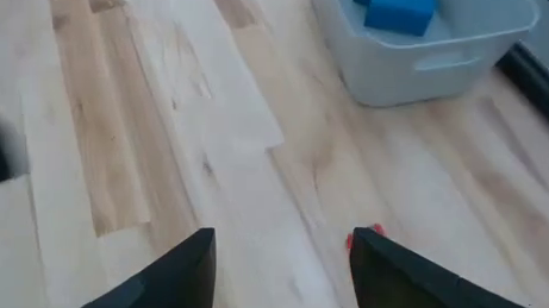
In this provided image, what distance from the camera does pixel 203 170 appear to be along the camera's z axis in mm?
326

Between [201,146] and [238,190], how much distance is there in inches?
2.15

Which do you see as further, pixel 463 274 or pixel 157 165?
pixel 157 165

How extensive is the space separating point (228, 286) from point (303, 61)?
0.23 m

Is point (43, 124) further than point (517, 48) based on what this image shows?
No

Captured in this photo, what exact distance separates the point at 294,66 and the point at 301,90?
0.105 feet

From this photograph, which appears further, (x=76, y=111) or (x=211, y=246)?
(x=76, y=111)

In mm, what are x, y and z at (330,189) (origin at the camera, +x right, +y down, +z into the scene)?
(45, 30, 321)

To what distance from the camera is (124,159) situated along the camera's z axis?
32.9 cm

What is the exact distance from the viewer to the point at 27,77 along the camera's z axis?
37.4cm

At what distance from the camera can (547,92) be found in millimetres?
361

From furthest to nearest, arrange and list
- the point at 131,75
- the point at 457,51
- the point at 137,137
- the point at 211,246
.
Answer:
the point at 131,75, the point at 137,137, the point at 457,51, the point at 211,246

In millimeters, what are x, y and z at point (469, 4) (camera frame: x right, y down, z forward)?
(182, -140, 384)

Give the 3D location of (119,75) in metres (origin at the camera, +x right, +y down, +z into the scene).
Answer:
(-0.154, -0.078, 0.379)

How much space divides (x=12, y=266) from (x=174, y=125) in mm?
173

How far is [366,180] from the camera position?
32.7 cm

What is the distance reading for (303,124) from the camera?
13.97 inches

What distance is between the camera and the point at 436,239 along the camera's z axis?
30.3 centimetres

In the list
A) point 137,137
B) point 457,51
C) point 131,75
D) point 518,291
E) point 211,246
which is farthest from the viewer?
point 131,75

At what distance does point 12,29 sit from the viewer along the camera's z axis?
0.41 meters

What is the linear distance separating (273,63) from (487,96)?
0.669 feet

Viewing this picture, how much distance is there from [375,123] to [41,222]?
29.7 centimetres

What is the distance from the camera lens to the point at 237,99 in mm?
367
